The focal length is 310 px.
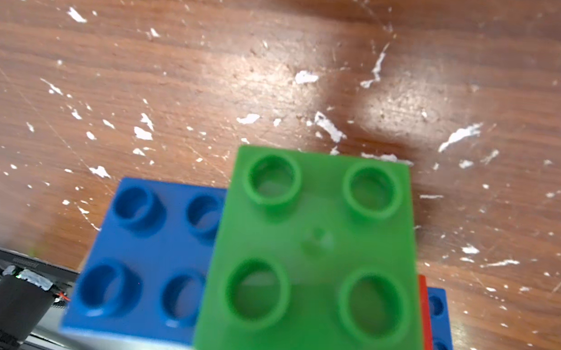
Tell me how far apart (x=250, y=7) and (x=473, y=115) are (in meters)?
0.083

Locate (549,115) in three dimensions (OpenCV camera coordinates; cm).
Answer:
(8.8, -1.8, 9.6)

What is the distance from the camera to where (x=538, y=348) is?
0.666ft

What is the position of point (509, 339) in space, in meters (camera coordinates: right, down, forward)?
(0.151, 0.100, 0.204)

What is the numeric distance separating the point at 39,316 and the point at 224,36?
17.51 inches

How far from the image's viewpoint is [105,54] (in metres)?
0.125

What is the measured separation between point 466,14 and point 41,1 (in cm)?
14.9

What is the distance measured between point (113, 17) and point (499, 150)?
151 mm

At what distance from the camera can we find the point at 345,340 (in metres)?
0.046

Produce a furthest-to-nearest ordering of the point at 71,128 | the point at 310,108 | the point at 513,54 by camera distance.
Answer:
the point at 71,128 → the point at 310,108 → the point at 513,54

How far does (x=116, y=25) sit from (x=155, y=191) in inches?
3.09

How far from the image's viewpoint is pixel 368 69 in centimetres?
10.1

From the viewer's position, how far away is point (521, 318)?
0.183 m

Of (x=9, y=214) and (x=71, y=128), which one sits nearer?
(x=71, y=128)

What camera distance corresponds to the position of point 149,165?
17.1 centimetres

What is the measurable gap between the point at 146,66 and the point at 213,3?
43mm

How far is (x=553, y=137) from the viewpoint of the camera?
10.1 centimetres

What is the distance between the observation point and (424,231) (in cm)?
15.1

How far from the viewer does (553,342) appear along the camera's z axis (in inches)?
7.60

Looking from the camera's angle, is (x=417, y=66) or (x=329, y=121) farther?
(x=329, y=121)

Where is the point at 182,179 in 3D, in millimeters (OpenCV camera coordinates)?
(-53, 2, 172)

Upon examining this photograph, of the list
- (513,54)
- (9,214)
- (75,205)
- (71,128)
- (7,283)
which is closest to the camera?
(513,54)

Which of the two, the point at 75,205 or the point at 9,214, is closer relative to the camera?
the point at 75,205
